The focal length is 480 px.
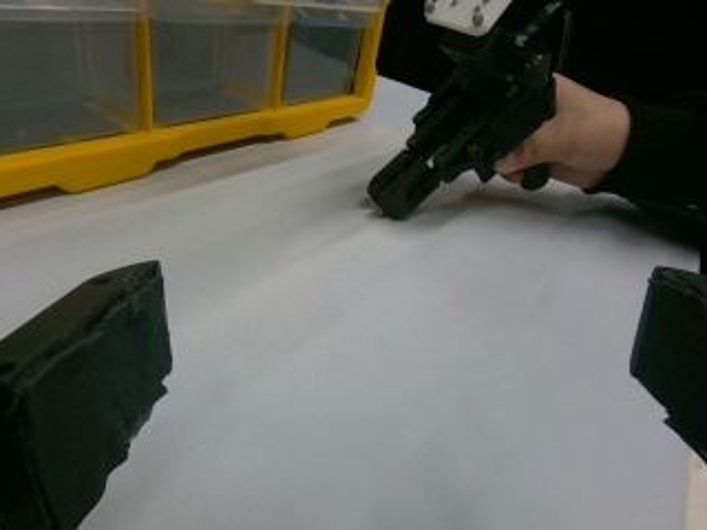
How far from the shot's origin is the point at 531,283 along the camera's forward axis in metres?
0.292

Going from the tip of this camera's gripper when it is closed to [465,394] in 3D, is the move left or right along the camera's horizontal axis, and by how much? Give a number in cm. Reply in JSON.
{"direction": "right", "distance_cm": 3.8}

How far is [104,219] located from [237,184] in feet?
0.303

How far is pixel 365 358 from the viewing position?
0.694 feet

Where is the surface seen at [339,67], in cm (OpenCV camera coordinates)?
(-1.3, -18.4, 44.5)

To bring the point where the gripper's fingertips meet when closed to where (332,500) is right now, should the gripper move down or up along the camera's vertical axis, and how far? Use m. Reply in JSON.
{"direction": "down", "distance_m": 0.068}

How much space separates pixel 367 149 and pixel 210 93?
0.149 m

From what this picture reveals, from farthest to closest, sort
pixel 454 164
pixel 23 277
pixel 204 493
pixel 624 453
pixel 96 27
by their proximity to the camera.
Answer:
pixel 454 164
pixel 96 27
pixel 23 277
pixel 624 453
pixel 204 493

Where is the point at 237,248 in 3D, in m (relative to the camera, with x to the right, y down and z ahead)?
(-0.064, -0.009, 0.265)

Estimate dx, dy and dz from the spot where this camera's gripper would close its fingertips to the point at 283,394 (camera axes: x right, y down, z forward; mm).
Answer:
(-37, 43, 74)

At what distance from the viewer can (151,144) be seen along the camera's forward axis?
303 millimetres

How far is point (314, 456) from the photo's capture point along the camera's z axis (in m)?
0.167

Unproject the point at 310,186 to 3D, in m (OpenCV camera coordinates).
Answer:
(-0.031, -0.057, 0.347)

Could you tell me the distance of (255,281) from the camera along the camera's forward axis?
0.798 feet

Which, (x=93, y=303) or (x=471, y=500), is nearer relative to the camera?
(x=93, y=303)

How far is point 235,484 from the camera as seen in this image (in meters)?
0.152

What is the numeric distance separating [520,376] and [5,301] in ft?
0.743

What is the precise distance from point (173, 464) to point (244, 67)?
291mm

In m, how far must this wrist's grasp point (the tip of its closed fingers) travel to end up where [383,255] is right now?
0.175

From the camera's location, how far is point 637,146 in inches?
13.21

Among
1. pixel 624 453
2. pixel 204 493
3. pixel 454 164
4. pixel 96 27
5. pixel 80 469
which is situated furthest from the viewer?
pixel 454 164

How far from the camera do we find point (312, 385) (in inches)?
7.60

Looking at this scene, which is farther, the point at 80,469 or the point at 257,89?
the point at 257,89

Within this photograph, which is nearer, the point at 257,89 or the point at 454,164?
the point at 454,164

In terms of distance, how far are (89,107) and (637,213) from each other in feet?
1.410

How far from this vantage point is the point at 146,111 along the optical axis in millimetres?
300

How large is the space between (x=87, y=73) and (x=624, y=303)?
340mm
